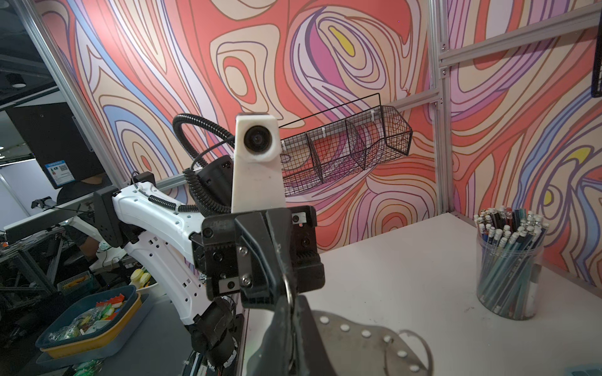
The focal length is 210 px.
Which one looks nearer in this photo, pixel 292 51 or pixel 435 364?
pixel 435 364

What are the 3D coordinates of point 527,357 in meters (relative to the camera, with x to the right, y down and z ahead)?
(0.393, 0.263, 0.349)

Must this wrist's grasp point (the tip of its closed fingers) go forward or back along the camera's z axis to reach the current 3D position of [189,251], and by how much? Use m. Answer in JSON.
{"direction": "forward", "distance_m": 0.223}

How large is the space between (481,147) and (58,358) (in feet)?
4.283

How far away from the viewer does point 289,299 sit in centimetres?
9.4

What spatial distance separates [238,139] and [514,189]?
70.8 cm

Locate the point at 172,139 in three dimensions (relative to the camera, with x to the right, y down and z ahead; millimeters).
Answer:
(-363, -140, 650)

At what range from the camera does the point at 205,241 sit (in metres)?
0.168

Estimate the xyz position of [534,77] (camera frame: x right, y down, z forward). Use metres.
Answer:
(0.503, -0.212, 0.433)

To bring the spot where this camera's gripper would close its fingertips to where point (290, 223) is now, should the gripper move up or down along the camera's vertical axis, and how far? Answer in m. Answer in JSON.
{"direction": "up", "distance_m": 0.026}

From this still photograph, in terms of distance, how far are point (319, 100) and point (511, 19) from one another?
0.433 metres

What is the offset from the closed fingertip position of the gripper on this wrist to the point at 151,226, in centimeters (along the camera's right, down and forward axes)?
(-22.8, 0.7, 24.8)

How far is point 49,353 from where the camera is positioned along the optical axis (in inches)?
23.29

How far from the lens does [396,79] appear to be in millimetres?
638

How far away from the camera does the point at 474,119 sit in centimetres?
58.4

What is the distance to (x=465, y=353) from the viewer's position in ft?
1.236

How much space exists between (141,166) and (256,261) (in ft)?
2.257

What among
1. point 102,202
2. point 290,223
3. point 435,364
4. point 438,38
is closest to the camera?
point 290,223

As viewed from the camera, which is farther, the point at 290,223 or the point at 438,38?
the point at 438,38

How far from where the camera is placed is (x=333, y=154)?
68.6cm

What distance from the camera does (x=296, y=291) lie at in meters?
0.106

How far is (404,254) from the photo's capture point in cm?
62.2

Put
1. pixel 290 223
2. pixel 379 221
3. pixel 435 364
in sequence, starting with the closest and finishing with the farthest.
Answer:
1. pixel 290 223
2. pixel 435 364
3. pixel 379 221

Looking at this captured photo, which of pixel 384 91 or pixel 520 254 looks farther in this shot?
pixel 384 91

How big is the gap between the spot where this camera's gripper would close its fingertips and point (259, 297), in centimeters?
6.0

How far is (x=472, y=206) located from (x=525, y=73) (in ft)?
1.203

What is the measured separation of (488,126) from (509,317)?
422 millimetres
